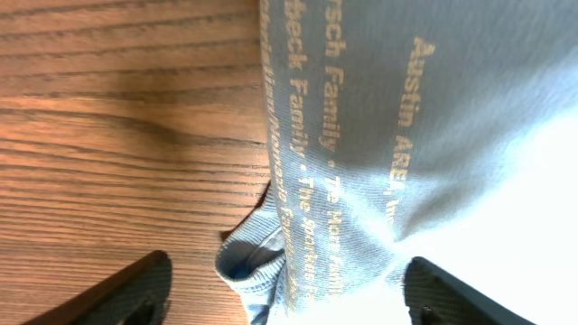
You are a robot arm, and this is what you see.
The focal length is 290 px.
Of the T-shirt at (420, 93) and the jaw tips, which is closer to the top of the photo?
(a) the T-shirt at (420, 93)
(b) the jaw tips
a

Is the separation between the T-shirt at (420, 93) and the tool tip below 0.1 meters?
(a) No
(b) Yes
b

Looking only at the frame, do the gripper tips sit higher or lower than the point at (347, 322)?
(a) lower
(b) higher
b

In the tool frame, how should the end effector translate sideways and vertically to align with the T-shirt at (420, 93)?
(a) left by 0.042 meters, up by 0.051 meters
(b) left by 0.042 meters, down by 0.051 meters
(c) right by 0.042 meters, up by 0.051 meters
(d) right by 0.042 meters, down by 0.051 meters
c

